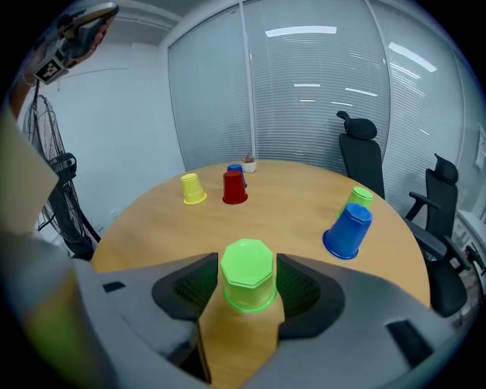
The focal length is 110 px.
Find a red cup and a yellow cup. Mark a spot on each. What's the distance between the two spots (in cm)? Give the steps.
Red cup: pixel (235, 188), depth ≈ 30.2 cm
Yellow cup: pixel (193, 188), depth ≈ 31.6 cm
Offset across the image ≈ 12.4 cm
Depth offset = 31.6 − 30.2 = 1.4 cm
Straight-line distance = √(offset across the image² + depth offset²) = √(12.4² + 1.4²) = 12.5 cm
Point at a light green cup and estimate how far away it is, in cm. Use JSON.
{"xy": [247, 275], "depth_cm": 9.5}
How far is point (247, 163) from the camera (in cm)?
51.8
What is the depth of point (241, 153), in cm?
109.3
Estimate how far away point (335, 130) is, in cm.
63.1
